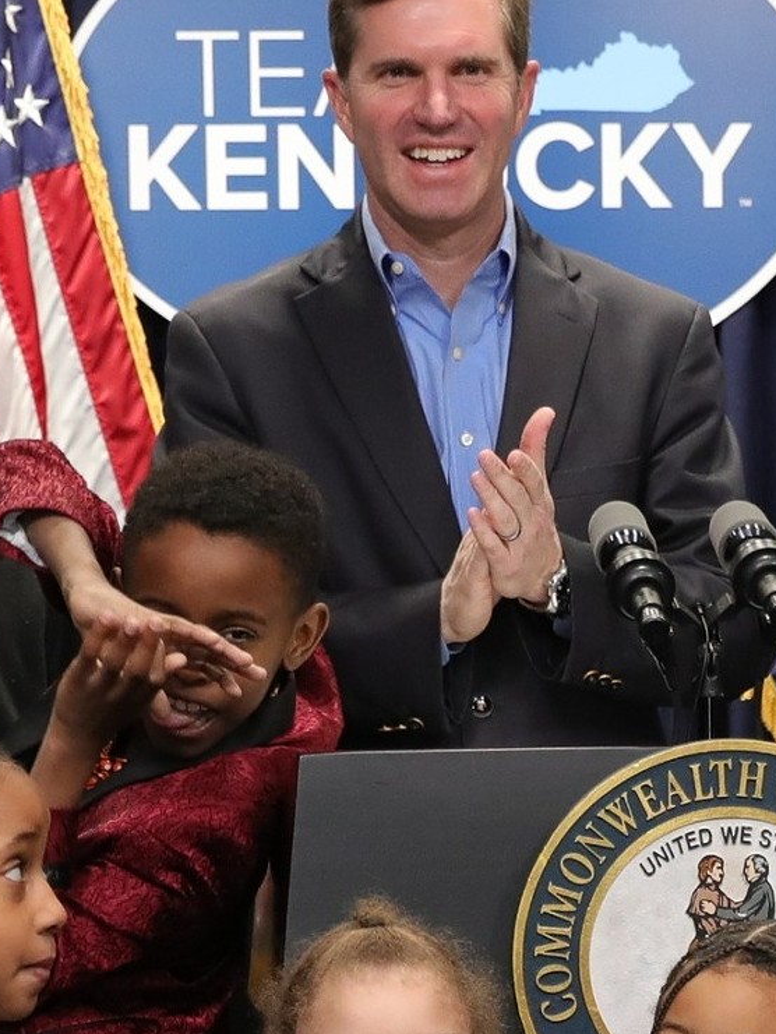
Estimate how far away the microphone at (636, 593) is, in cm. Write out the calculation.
Edges: (595, 510), (667, 661)
Real span across the line of sight ≈ 18.2 cm
Span in pixels = √((667 − 595)² + (661 − 510)²) = 167 px
Focal length ≈ 2560 px
Depth = focal length × real span / span in pixels = 2560 × 18.2 / 167 = 279.0 cm
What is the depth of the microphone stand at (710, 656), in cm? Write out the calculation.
Edges: (708, 603), (706, 740)
Real span across the line of sight ≈ 15.3 cm
Span in pixels = √((708 − 706)² + (740 − 603)²) = 137 px
Depth = focal length × real span / span in pixels = 2560 × 15.3 / 137 = 285.9 cm
